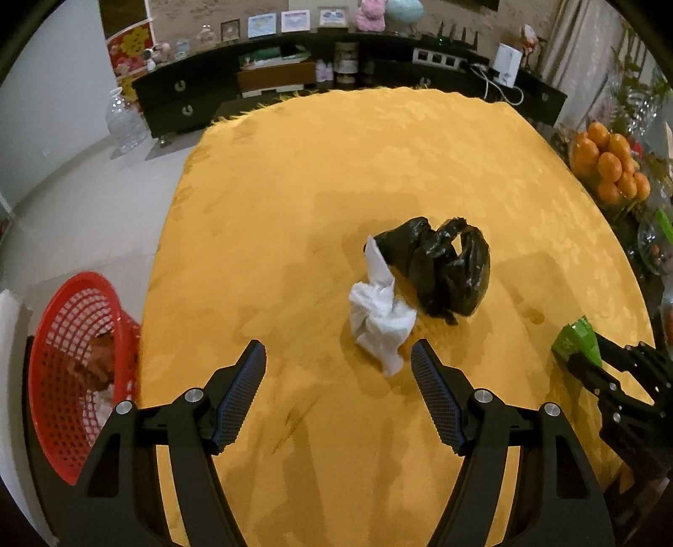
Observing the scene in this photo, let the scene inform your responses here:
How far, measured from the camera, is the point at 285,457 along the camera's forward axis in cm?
12.4

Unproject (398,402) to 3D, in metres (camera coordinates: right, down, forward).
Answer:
(0.037, 0.074, 0.142)

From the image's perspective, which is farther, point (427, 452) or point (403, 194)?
point (403, 194)

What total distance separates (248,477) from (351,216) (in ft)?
0.680

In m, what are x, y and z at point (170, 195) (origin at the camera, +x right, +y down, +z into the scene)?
(-0.638, -0.322, 0.812)

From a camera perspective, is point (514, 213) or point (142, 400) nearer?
point (142, 400)

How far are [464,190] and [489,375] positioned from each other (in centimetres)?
18.8

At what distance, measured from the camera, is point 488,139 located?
31.1cm

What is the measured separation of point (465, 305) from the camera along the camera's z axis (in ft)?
0.427

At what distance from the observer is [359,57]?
920 mm

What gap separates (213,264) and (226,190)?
9.0cm

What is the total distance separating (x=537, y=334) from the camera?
0.530ft

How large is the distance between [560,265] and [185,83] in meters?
1.364

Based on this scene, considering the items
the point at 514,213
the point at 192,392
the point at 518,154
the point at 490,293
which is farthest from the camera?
the point at 518,154

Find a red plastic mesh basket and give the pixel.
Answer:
[63,349]

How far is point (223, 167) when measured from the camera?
0.828 ft

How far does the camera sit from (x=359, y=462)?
12.3 cm

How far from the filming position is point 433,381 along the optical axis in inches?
3.47

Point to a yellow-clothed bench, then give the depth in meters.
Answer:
(295, 202), 0.221 meters
